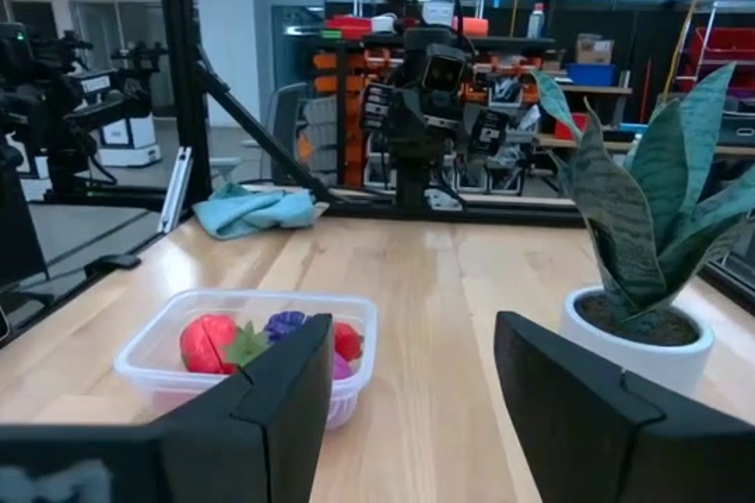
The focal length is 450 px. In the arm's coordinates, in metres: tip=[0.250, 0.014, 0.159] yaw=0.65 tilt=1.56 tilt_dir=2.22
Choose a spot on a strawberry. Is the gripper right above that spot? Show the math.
Strawberry: at (210, 333)
Spot straight below the gripper: below the image
Error right in the image ≈ -0.129 m
Error up in the image ≈ 0.199 m
Image right, in the arm's axes = (cos(yaw), sin(yaw)) = (cos(0.65), sin(0.65)) = (0.796, 0.605)
Image up, in the arm's axes = (-sin(yaw), cos(yaw)) = (-0.605, 0.796)
Move = error right * image right + error up * image up = -0.129 * (0.796, 0.605) + 0.199 * (-0.605, 0.796) = (-0.223, 0.080) m
Target = tip + move = (0.250, 0.014) + (-0.223, 0.080) = (0.027, 0.094) m
Distance to move = sqrt((-0.223)^2 + 0.080^2) = 0.237 m
Lined up (within 0.02 m)? 0.237 >= 0.02, so no
